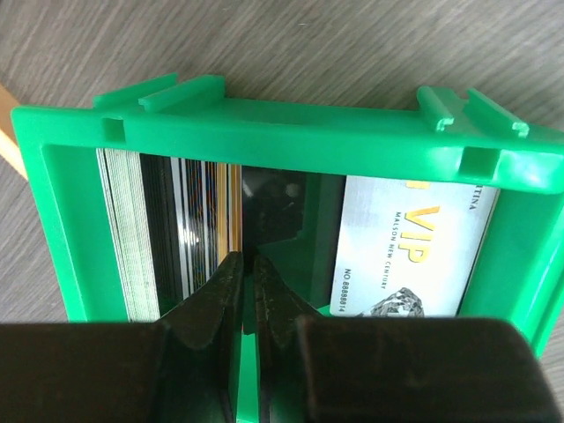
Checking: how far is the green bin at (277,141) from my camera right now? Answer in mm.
103 millimetres
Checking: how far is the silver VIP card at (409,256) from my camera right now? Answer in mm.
166 millimetres
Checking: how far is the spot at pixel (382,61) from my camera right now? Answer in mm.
150 millimetres
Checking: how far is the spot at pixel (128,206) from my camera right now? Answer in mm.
150 millimetres
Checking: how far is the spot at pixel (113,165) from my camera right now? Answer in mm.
140 millimetres
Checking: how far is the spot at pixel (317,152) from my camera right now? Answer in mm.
103 millimetres
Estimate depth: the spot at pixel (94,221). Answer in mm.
143 millimetres
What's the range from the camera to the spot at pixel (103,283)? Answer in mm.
156 millimetres
